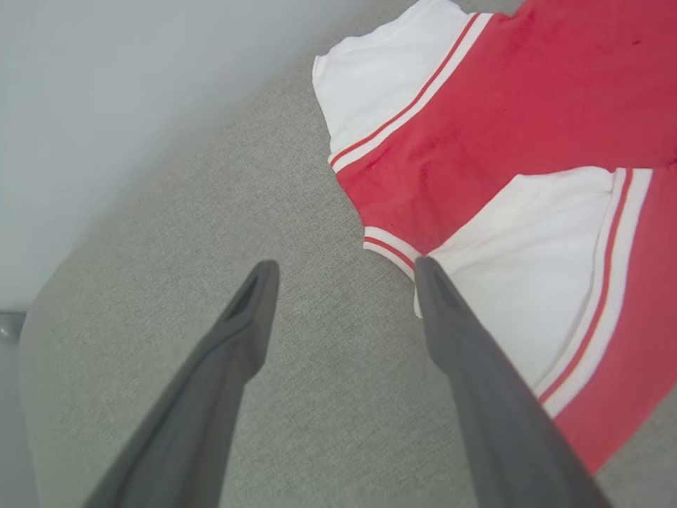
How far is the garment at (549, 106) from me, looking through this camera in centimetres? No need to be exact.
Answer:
Approx. 23 cm.
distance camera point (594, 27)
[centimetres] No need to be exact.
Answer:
Approx. 23 cm.
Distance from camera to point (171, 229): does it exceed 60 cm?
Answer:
No.
